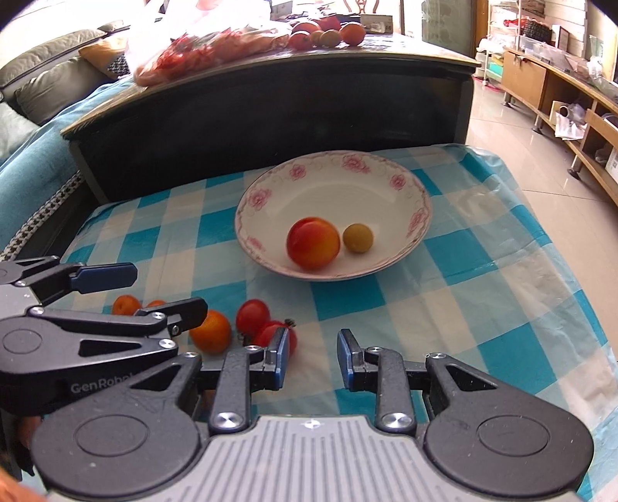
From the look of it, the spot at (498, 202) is 0.26 meters from the camera.
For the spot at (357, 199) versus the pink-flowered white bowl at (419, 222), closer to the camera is the pink-flowered white bowl at (419, 222).
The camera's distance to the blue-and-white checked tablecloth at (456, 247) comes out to 0.25 meters.
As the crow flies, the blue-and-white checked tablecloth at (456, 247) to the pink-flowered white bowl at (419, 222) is 0.05 meters.
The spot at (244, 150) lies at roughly 0.36 meters from the camera.
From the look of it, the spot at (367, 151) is 0.37 meters from the camera.
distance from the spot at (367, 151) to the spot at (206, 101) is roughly 0.22 meters
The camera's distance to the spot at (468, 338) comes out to 0.19 meters.
